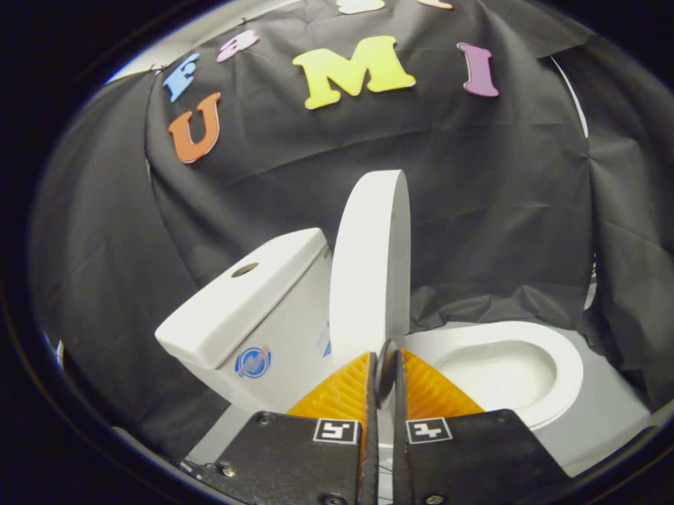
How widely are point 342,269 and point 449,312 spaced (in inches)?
43.46

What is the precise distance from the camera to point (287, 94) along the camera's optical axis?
742 mm

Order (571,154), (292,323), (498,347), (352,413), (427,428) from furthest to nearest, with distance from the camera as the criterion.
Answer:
(571,154) → (498,347) → (292,323) → (352,413) → (427,428)

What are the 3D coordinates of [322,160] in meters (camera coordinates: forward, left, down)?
(0.876, 0.073, -0.409)

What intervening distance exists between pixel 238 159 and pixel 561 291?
164.3 cm

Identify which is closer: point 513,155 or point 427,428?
point 427,428

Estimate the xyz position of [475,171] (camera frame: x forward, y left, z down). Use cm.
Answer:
(77.2, -52.0, -37.8)

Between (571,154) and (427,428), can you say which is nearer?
(427,428)

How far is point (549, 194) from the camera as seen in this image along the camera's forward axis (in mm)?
654

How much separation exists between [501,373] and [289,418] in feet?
1.664

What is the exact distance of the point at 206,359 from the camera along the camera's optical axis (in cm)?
18.3

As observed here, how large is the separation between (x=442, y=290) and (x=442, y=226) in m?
0.380

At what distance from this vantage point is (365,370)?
0.368ft

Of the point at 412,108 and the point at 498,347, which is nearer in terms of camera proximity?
the point at 498,347

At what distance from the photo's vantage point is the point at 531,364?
31.9cm

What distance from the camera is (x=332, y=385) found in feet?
0.336

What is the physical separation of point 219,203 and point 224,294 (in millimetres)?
925

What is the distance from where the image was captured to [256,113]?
80.0 cm

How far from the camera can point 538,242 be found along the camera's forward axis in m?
0.764

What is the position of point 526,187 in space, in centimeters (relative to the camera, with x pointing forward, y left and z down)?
(71.0, -74.5, -32.1)

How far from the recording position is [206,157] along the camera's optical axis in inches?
36.86

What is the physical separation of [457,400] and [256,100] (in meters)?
1.151

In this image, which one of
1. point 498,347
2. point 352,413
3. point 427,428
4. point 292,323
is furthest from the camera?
point 498,347
